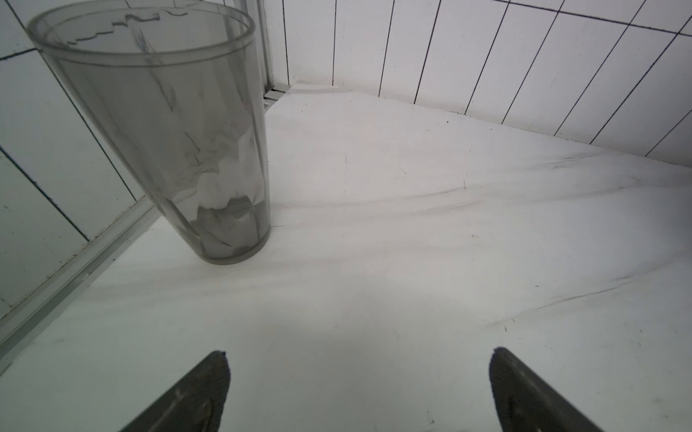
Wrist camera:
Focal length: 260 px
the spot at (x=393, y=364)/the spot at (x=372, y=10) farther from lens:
the spot at (x=372, y=10)
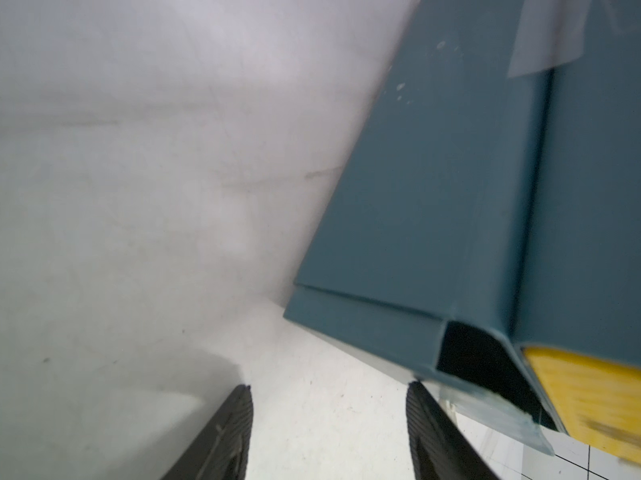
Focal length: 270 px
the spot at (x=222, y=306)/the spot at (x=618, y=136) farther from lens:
the spot at (x=222, y=306)
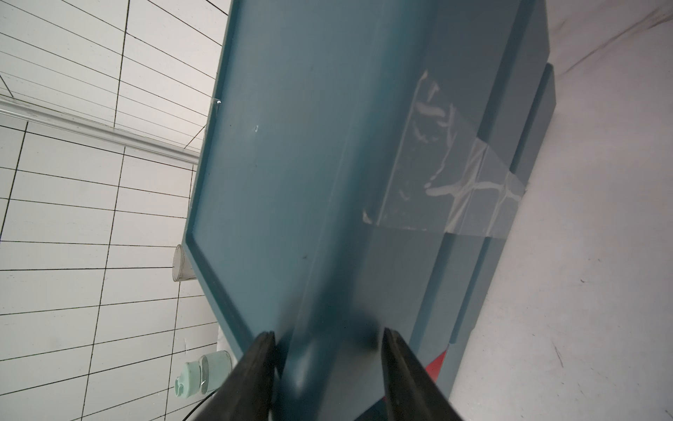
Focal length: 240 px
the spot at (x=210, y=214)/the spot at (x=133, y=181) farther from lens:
the spot at (x=133, y=181)
